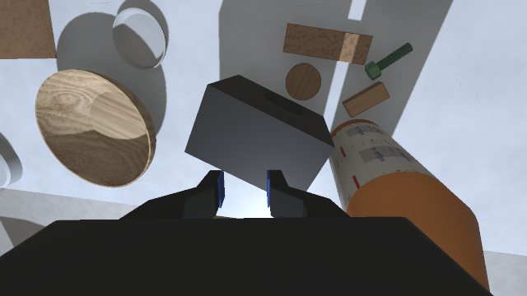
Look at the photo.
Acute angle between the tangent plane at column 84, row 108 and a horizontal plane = 41 deg
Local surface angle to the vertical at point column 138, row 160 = 43 deg
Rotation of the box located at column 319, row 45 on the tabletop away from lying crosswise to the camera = 9 deg
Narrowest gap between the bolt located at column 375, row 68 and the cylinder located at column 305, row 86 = 2 inches
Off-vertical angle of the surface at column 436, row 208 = 26 deg
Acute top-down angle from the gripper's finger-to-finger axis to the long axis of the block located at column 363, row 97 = 34 deg
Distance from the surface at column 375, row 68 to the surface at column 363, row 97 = 1 inch
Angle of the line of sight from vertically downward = 24 deg
